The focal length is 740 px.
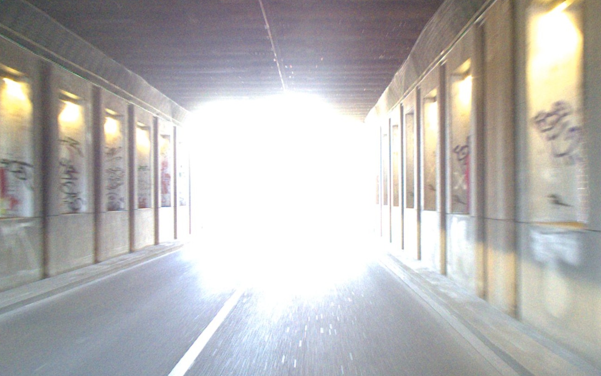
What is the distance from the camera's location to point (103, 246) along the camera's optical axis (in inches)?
677

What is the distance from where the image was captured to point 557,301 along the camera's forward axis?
7.31 meters

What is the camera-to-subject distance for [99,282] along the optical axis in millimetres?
13731

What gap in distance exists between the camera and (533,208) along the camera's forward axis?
8149 mm

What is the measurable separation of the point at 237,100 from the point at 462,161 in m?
13.8

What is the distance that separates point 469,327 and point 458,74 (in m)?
5.27

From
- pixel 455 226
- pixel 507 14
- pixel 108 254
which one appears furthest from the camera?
pixel 108 254

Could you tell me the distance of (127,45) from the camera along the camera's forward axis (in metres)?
17.3

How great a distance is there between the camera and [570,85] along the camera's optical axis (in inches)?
322

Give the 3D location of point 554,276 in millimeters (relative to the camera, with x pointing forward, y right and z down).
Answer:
(7365, 2551, 844)

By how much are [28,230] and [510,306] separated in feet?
26.4

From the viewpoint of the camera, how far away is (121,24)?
14.3 m

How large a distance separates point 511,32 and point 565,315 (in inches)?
147

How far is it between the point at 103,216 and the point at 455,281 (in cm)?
854

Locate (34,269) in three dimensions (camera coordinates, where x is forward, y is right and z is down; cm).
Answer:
(1292, -455, 132)

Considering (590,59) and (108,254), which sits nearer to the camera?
(590,59)

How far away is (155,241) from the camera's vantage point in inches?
894

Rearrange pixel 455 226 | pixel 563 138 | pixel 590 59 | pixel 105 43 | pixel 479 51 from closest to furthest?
1. pixel 590 59
2. pixel 563 138
3. pixel 479 51
4. pixel 455 226
5. pixel 105 43

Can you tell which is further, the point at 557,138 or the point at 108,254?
the point at 108,254

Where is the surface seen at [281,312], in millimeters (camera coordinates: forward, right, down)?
(9775, -251, 1556)

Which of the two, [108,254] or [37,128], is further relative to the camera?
[108,254]

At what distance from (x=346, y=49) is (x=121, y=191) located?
23.0 feet

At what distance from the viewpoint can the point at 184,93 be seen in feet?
76.4
